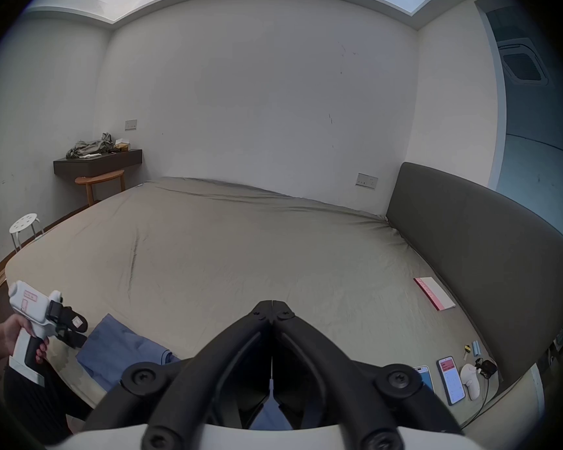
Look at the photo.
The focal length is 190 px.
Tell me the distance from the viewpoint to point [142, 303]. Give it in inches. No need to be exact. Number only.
14
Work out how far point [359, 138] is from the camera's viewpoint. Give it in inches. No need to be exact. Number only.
48
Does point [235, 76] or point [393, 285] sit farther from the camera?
point [235, 76]
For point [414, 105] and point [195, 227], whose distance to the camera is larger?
point [414, 105]
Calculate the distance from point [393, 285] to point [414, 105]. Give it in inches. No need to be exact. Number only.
56
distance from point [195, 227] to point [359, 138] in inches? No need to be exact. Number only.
50
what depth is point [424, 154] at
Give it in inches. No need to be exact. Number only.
39
